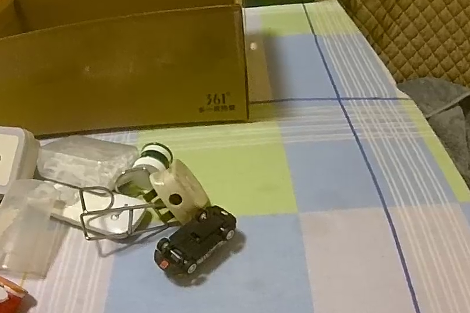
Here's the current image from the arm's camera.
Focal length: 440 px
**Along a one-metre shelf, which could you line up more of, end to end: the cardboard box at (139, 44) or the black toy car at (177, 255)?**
The black toy car

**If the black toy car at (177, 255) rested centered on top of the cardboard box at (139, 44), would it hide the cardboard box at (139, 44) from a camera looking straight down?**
No

